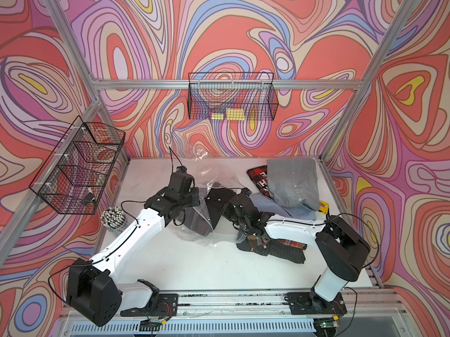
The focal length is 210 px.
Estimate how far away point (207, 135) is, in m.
1.158
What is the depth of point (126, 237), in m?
0.467
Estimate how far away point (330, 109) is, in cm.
103.8
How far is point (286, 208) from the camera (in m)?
0.931
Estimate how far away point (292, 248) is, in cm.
85.5
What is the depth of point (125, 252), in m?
0.441
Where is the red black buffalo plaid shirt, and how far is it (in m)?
(259, 175), 1.088 m
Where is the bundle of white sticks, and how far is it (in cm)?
(114, 217), 76.9 cm
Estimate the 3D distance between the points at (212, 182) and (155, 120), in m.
0.467
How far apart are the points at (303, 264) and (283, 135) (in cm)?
67.2
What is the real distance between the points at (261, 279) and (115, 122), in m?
1.016
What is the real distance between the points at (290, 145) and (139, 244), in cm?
102.2
